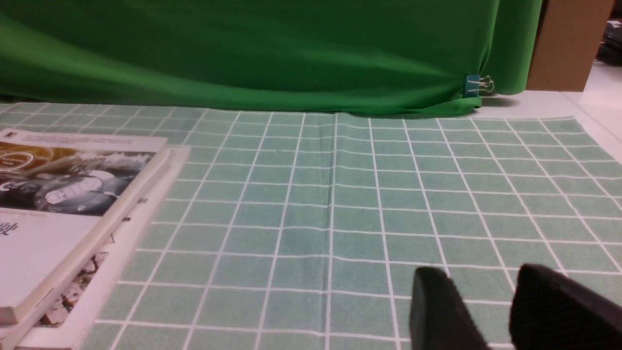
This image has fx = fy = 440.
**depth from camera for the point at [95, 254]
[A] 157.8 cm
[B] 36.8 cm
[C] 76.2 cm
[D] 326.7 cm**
B

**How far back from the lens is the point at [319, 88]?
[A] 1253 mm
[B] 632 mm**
B

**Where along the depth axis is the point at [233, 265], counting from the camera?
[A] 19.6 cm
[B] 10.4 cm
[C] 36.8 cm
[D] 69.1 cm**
C

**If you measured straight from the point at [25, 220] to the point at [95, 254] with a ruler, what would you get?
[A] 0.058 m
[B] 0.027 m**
A

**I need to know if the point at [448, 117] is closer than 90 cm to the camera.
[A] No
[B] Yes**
B

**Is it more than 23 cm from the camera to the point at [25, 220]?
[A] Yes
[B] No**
A

